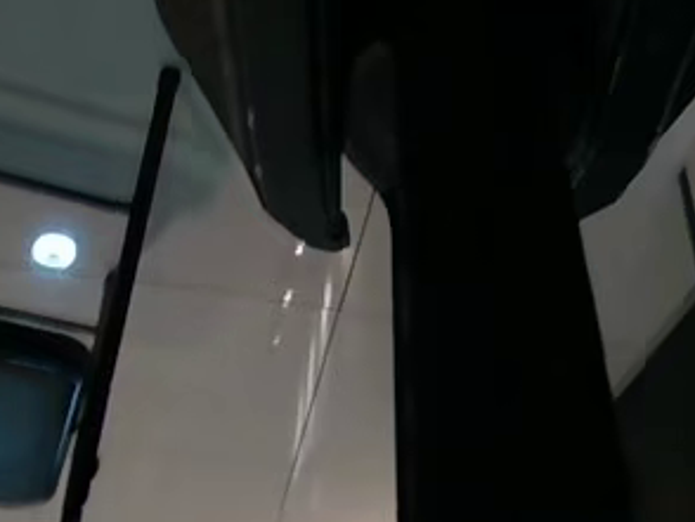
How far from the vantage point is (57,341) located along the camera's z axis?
77.1 cm

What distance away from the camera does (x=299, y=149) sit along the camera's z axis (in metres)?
0.079

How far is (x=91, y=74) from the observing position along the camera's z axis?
92.9 centimetres

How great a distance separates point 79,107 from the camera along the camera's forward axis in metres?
0.963

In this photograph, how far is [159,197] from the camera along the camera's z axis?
42.10 inches

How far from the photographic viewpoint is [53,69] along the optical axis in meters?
0.925

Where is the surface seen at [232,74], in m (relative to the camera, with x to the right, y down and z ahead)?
(-0.008, -0.014, 0.072)

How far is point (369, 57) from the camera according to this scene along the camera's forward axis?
7.4cm

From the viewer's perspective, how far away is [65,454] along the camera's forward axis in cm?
85.2

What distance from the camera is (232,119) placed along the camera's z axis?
3.10 inches
